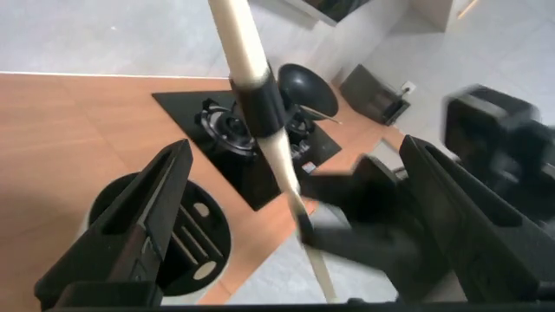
> Seen from the camera, which is farther off, the spot at pixel [494, 52] or the spot at pixel [60, 97]?
spot at pixel [494, 52]
> Seen from the camera, which is farther off, the spot at pixel [475, 29] or the spot at pixel [238, 150]?
spot at pixel [475, 29]
> Seen from the camera, which is farther off, the spot at pixel [218, 164] or the spot at pixel [476, 74]?
spot at pixel [476, 74]
> In the actual world, the spot at pixel [476, 74] is how far from the spot at pixel [249, 165] (meters)?
1.499
> Quick one: depth of the spot at pixel [249, 165] (meters)?
0.752
> Find the real distance, not the image one, between the spot at pixel [475, 29] and the spot at pixel [60, 97]. Use meters.
1.847
